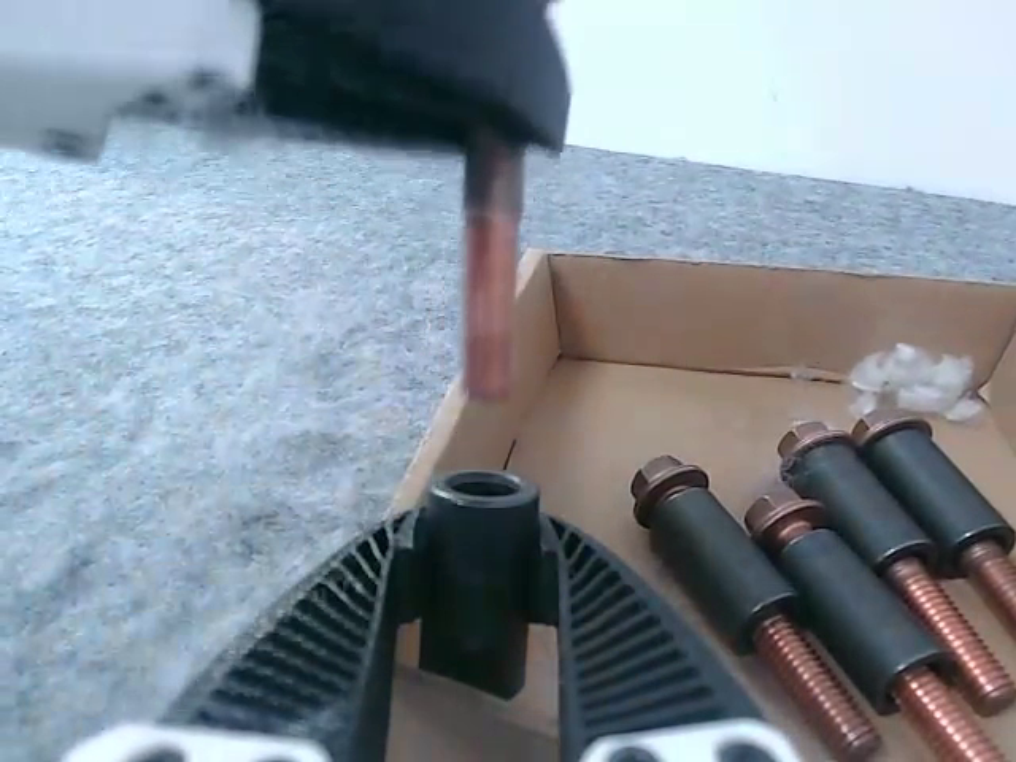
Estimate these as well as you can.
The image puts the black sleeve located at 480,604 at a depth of 5 in.
